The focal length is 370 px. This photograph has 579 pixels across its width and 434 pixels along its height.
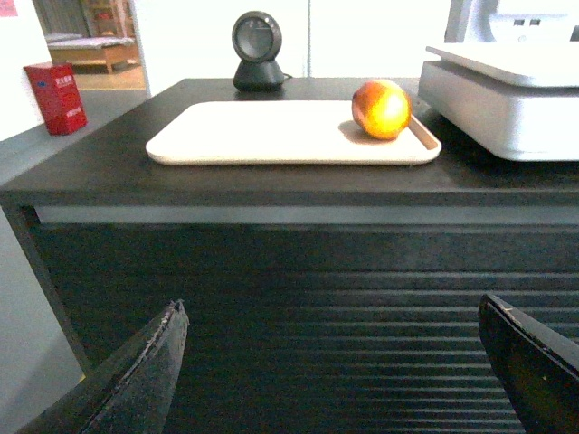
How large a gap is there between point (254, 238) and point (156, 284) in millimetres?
115

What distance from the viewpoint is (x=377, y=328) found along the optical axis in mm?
378

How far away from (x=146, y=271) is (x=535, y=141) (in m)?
0.371

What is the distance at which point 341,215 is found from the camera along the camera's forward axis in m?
0.324

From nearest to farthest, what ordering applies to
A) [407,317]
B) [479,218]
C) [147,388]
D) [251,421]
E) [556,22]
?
1. [147,388]
2. [479,218]
3. [407,317]
4. [251,421]
5. [556,22]

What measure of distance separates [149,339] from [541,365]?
85mm

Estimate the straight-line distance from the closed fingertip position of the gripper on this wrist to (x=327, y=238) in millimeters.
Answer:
229

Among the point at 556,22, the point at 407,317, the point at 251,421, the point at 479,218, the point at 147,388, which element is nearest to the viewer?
the point at 147,388

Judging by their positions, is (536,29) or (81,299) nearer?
(81,299)

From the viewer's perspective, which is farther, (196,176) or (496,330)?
(196,176)

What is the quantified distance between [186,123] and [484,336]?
47.0 cm

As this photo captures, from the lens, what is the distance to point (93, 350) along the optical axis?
40.9 centimetres

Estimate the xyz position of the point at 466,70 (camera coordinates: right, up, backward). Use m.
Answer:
(0.186, 0.171, -0.400)

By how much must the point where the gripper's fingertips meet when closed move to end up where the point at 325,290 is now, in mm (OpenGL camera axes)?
(18, -41, -254)

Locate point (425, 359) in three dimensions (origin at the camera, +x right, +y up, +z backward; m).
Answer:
(0.140, -0.148, -0.397)

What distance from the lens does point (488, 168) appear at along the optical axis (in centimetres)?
34.7

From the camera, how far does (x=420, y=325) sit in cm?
37.4

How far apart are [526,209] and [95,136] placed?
1.621 ft

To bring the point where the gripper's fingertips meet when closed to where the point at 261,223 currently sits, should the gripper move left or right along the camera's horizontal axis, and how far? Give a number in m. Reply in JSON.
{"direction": "left", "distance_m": 0.041}

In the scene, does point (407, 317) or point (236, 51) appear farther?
point (236, 51)

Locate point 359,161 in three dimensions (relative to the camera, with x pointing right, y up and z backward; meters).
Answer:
(0.060, 0.062, -0.357)

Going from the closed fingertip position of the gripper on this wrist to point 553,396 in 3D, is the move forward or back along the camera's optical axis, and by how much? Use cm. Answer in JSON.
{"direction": "back", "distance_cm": 2.8}

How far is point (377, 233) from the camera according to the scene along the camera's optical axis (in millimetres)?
325

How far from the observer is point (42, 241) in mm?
344

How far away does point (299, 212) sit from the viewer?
0.323 m

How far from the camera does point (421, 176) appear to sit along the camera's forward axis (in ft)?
1.096

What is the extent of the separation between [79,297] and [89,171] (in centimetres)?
13.1
